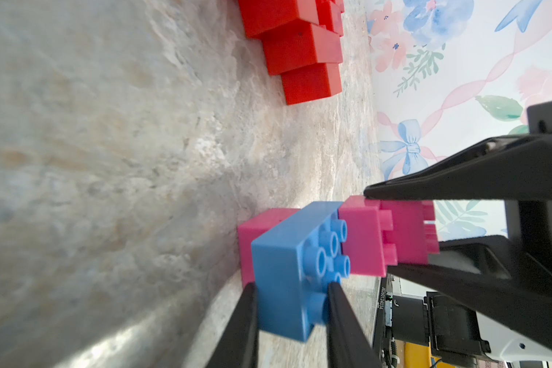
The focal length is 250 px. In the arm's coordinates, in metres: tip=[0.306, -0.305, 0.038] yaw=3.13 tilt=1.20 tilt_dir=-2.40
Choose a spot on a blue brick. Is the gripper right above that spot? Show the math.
Blue brick: at (288, 259)
Going straight down, the gripper lands at: (292, 291)
Error right in the picture ≈ -0.017 m
Error up in the picture ≈ 0.014 m
Picture right, in the arm's axes = (cos(yaw), sin(yaw)) = (cos(3.13), sin(3.13)) = (-1.000, 0.012)
Picture up, in the arm's axes = (-sin(yaw), cos(yaw)) = (-0.012, -1.000)
Move = error right × picture right + error up × picture up = -0.017 × (-1.000, 0.012) + 0.014 × (-0.012, -1.000) = (0.017, -0.014) m
New position = tip + move = (0.306, -0.305) + (0.017, -0.014) = (0.323, -0.319) m
Length of the move = √(0.017² + (-0.014)²) = 0.022 m
Lined up (within 0.02 m)? 0.022 ≥ 0.02, so no
